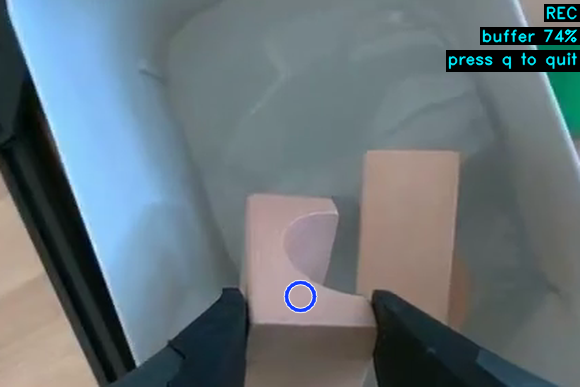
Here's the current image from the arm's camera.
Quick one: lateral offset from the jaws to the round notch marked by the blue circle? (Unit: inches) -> Left 0.1 in
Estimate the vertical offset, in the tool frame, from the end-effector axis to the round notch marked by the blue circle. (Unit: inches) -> Up 0.2 in
